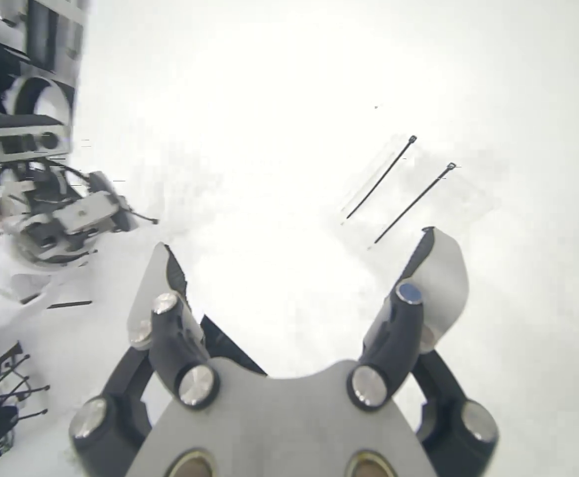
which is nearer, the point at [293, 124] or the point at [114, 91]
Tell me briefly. The closer one is the point at [293, 124].
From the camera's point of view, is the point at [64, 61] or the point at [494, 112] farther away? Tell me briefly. Looks like the point at [64, 61].
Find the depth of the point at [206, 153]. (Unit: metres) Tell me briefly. Approximately 0.315 m.
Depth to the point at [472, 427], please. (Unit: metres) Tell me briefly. That's 0.065 m.
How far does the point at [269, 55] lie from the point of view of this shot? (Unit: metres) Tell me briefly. Depth: 0.255 m.
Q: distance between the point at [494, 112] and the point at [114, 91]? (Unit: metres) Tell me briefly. Close to 0.541 m.
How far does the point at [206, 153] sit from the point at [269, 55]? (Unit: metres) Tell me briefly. About 0.145 m apart.
